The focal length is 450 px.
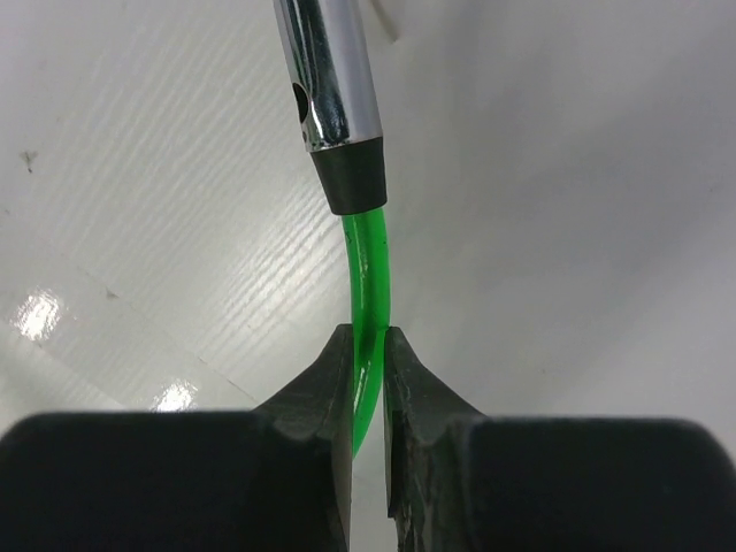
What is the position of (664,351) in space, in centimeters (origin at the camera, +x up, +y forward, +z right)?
(-2.9, 18.7, 12.3)

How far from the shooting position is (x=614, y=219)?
0.169m

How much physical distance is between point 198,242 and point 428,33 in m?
0.116

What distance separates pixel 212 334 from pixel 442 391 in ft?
0.444

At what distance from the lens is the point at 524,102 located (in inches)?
6.16

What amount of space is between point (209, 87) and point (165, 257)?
2.74 inches

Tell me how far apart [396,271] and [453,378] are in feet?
0.183

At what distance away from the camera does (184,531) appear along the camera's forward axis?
0.029m

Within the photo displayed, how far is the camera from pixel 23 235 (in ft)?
0.606

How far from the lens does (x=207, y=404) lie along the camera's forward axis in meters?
0.210

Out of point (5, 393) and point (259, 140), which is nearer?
point (259, 140)

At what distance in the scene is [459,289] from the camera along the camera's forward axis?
0.598ft

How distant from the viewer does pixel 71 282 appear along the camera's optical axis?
191 mm

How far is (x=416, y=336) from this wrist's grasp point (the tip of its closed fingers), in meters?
0.046

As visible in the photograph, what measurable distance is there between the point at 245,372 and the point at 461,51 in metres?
0.156

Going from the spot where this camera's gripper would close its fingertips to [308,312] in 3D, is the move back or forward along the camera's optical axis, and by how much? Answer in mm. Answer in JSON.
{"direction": "forward", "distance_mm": 41}

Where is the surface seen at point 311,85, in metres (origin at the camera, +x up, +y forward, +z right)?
(0.049, 0.113, -0.015)

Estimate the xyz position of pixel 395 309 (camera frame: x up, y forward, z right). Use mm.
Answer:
(-12, 187, 9)

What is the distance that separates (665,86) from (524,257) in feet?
0.243

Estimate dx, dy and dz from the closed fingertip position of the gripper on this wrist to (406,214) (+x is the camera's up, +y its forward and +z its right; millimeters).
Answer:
(44, 23, 14)

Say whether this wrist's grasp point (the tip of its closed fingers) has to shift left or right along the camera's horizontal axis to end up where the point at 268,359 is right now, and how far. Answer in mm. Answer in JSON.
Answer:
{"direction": "left", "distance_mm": 45}

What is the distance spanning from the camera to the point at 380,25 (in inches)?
5.93

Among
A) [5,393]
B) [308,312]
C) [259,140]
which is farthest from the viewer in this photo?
[5,393]

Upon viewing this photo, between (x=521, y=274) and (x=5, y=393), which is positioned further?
(x=5, y=393)

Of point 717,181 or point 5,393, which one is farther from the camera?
point 5,393

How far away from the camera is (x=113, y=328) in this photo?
0.198 meters

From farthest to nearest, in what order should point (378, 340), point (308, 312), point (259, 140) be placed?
point (308, 312)
point (259, 140)
point (378, 340)
